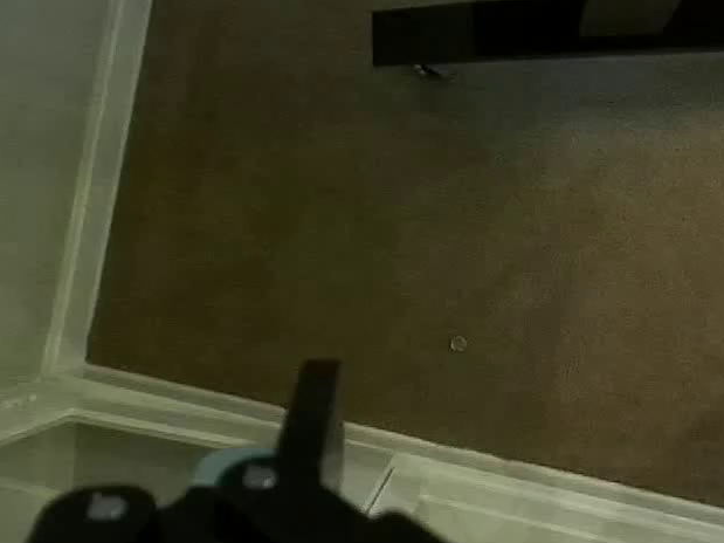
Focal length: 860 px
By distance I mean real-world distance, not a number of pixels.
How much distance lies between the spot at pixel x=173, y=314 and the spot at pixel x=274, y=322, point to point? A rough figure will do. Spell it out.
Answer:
sixteen centimetres
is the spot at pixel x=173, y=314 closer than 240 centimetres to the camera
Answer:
yes
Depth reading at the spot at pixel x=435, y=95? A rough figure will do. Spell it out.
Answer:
one hundred twenty-one centimetres
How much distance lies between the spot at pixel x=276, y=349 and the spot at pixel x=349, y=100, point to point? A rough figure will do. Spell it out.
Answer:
thirty-eight centimetres
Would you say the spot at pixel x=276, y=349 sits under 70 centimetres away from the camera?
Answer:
no
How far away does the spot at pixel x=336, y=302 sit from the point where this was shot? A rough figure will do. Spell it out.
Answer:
one hundred twenty-four centimetres
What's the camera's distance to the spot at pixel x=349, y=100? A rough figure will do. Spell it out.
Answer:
one hundred twenty-three centimetres
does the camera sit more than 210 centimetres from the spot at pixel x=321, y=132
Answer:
no
